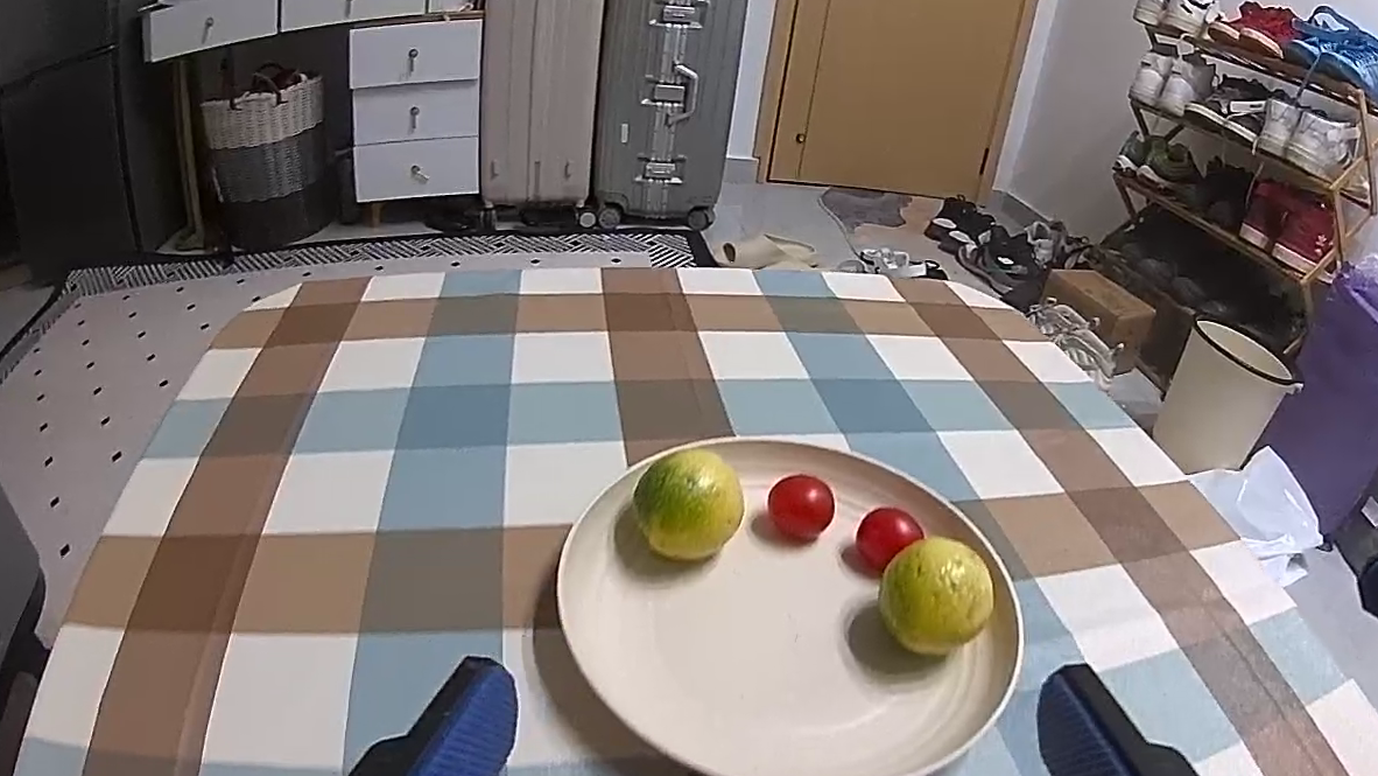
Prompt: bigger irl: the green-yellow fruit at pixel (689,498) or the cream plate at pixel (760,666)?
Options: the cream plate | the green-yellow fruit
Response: the cream plate

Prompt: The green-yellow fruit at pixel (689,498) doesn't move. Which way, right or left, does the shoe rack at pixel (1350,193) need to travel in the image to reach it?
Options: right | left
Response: left

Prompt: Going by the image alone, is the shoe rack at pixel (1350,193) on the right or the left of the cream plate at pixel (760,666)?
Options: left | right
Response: right

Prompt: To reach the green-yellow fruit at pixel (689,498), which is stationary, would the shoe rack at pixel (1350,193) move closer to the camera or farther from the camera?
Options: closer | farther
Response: closer

